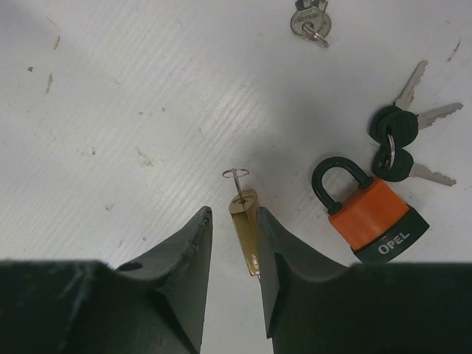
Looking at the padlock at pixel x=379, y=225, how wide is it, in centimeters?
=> 4.1 cm
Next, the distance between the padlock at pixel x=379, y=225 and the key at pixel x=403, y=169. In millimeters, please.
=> 39 mm
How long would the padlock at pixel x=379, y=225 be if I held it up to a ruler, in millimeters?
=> 72 mm
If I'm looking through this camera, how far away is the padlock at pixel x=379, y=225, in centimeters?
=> 17.4 cm
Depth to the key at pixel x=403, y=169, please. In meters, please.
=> 0.179 m
